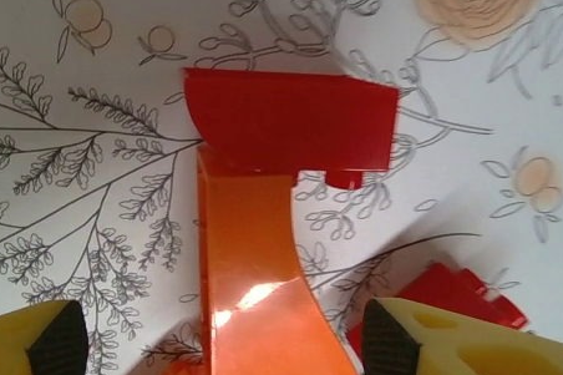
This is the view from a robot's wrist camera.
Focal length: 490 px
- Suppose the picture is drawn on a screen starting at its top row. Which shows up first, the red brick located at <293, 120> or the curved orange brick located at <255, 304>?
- The red brick.
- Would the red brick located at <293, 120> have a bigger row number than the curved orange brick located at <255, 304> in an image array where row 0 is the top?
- No.
